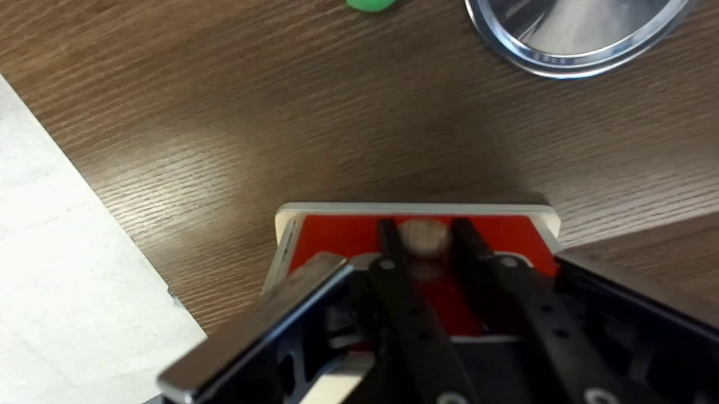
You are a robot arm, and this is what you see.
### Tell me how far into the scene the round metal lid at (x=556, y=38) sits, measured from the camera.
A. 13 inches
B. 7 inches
B

